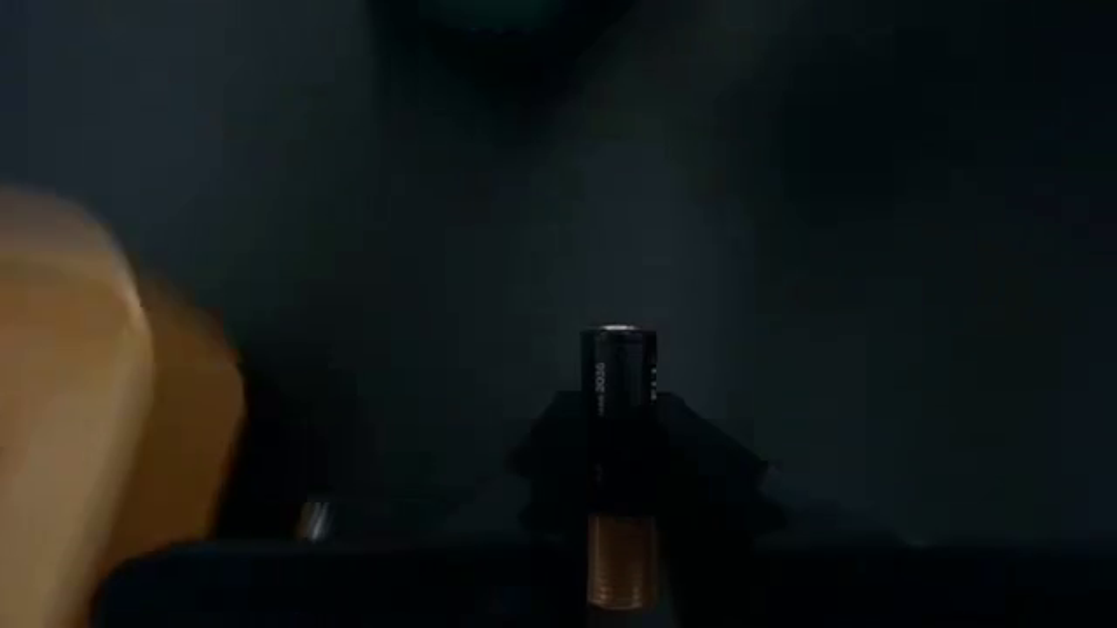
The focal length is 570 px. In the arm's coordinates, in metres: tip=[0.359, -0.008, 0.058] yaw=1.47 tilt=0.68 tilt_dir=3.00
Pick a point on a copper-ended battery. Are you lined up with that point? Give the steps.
Copper-ended battery: pixel (615, 374)
Spot straight below the gripper: (614, 417)
Offset right in the image ~ -0.001 m
Offset up in the image ~ 0.006 m
Image right, in the arm's axes = (cos(yaw), sin(yaw)) = (cos(1.47), sin(1.47)) = (0.101, 0.995)
Image up, in the arm's axes = (-sin(yaw), cos(yaw)) = (-0.995, 0.101)
Move = offset right * image right + offset up * image up = -0.001 * (0.101, 0.995) + 0.006 * (-0.995, 0.101) = (-0.006, 0.000) m
New position = tip + move = (0.359, -0.008) + (-0.006, 0.000) = (0.353, -0.008) m
Length of the move = sqrt((-0.006)**2 + 0.000**2) = 0.006 m
Lined up (within 0.02 m)? 0.006 < 0.02, so yes
